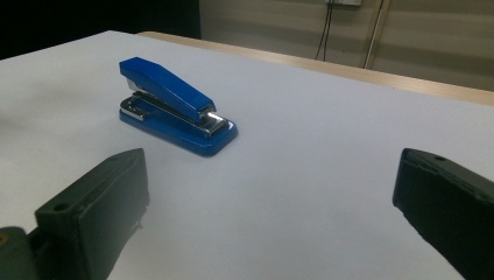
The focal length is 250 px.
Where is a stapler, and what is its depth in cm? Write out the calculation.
Location: (167, 109)
Opposite edges: (160, 137), (186, 82)
Apparent size = √((186 − 160)² + (137 − 82)²) = 61 px
Actual size ≈ 5.8 cm
Depth = focal length × actual size / apparent size = 250 × 5.8 / 61 = 23.8 cm
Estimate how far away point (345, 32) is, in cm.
131.1
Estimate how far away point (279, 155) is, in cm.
22.3
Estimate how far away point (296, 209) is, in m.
0.177
